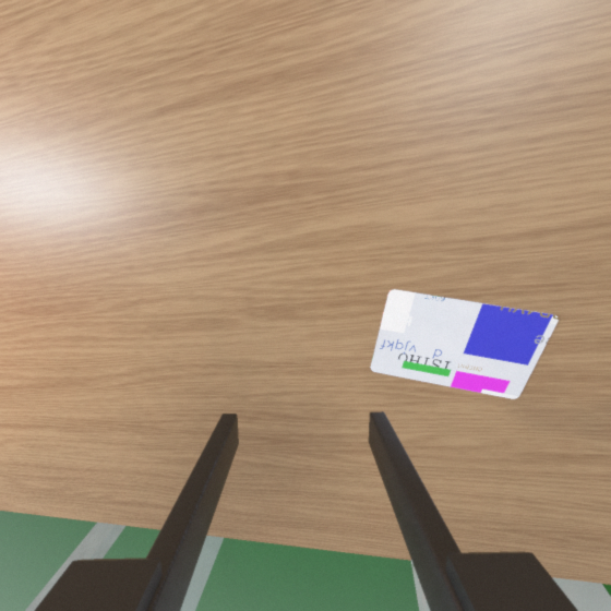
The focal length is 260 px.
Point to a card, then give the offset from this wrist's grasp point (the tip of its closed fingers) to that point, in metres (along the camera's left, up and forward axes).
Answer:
[460,343], offset (-0.088, 0.027, 0.042)

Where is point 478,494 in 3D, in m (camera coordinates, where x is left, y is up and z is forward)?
(-0.121, -0.133, 0.182)

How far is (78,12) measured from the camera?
0.407ft

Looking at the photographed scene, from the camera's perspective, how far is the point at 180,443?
0.710 ft

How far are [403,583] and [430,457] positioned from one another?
88.87 inches

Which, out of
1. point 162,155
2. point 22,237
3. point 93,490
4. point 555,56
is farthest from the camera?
point 93,490

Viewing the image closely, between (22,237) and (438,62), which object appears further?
(22,237)

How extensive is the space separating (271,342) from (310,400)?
0.050m

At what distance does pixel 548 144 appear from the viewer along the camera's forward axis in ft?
0.366

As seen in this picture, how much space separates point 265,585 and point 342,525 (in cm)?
255.1

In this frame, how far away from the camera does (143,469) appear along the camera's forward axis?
23.7 cm

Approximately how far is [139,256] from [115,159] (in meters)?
0.054

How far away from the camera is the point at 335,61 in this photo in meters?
0.114

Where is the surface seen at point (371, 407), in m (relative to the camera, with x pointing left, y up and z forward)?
(-0.044, -0.068, 0.172)

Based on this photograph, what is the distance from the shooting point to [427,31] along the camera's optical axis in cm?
10.6

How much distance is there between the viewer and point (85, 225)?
162 mm

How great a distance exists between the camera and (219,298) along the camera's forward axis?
16.4 centimetres

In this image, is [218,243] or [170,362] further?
[170,362]
